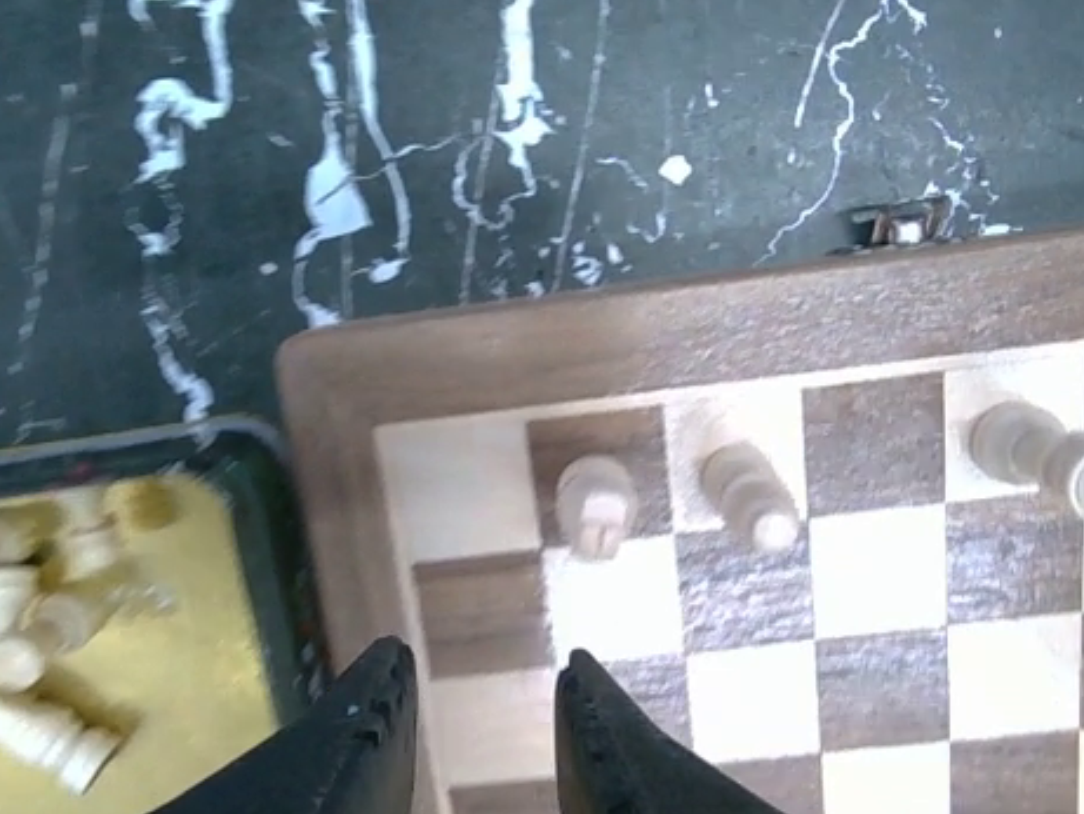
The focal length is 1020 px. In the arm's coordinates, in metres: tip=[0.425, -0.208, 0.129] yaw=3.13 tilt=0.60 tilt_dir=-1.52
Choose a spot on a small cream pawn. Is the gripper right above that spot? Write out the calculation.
Small cream pawn: at (607, 495)
Going straight down, the gripper lands at: (503, 519)
Error right in the picture ≈ 0.021 m
Error up in the picture ≈ 0.013 m
Picture right, in the arm's axes = (cos(yaw), sin(yaw)) = (cos(3.13), sin(3.13)) = (-1.000, 0.012)
Picture up, in the arm's axes = (-sin(yaw), cos(yaw)) = (-0.012, -1.000)
Move = error right × picture right + error up × picture up = 0.021 × (-1.000, 0.012) + 0.013 × (-0.012, -1.000) = (-0.021, -0.013) m
New position = tip + move = (0.425, -0.208) + (-0.021, -0.013) = (0.404, -0.221) m
Length of the move = √((-0.021)² + (-0.013)²) = 0.025 m
Lined up (within 0.02 m)? 0.025 ≥ 0.02, so no
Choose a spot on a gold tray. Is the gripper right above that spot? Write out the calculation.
Gold tray: at (165, 678)
Going straight down, the gripper lands at: (503, 519)
Error right in the picture ≈ -0.092 m
Error up in the picture ≈ -0.051 m
Picture right, in the arm's axes = (cos(yaw), sin(yaw)) = (cos(3.13), sin(3.13)) = (-1.000, 0.012)
Picture up, in the arm's axes = (-sin(yaw), cos(yaw)) = (-0.012, -1.000)
Move = error right × picture right + error up × picture up = -0.092 × (-1.000, 0.012) + (-0.051) × (-0.012, -1.000) = (0.093, 0.050) m
New position = tip + move = (0.425, -0.208) + (0.093, 0.050) = (0.518, -0.158) m
Length of the move = √(0.093² + 0.050²) = 0.106 m
Lined up (within 0.02 m)? 0.106 ≥ 0.02, so no
